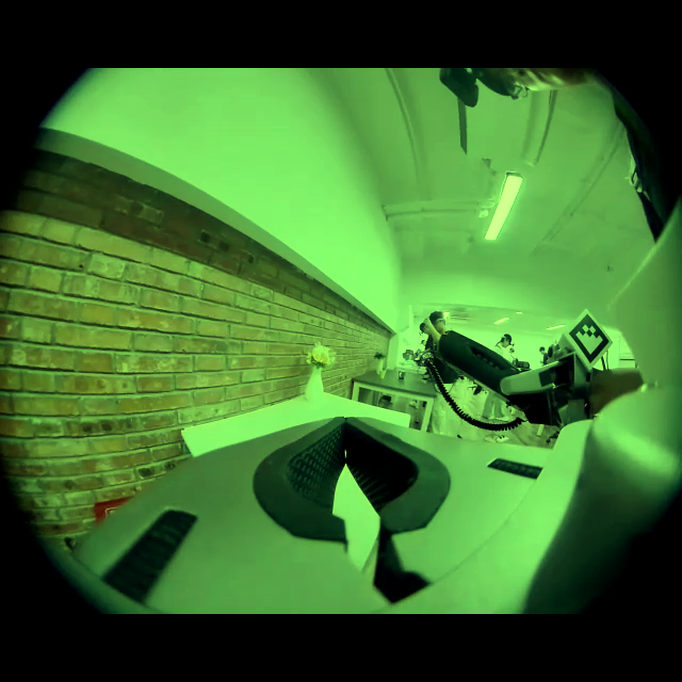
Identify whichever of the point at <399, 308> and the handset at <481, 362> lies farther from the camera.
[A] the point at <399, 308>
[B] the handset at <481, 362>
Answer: A
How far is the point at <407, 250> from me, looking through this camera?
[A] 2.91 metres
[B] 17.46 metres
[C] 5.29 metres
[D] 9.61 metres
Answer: A
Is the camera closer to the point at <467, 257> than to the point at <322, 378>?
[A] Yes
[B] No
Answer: B
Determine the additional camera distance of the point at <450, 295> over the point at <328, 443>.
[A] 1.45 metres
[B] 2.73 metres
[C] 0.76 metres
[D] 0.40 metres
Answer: B
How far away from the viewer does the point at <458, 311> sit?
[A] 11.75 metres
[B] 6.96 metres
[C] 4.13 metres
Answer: C
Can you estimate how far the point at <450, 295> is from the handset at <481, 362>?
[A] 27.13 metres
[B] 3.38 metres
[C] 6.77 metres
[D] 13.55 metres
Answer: B
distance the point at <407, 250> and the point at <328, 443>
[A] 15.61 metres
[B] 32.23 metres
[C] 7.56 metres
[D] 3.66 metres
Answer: D
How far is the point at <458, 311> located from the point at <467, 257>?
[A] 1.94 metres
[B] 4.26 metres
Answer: A
